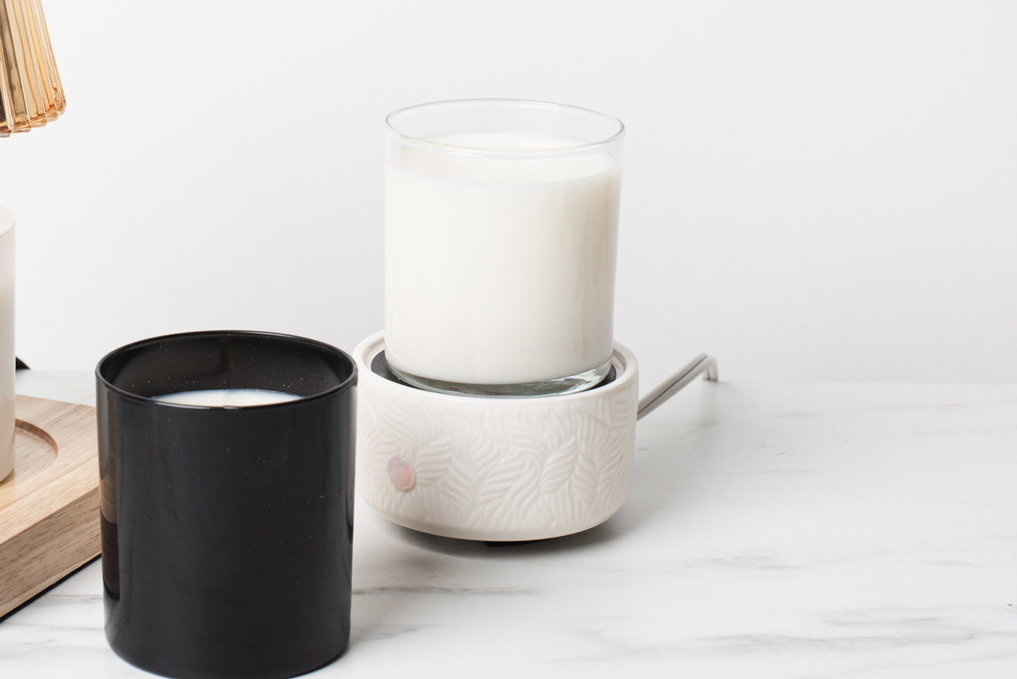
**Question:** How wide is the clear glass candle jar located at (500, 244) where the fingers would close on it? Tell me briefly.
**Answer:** The width across the clear glass candle jar located at (500, 244) works out to 76 mm.

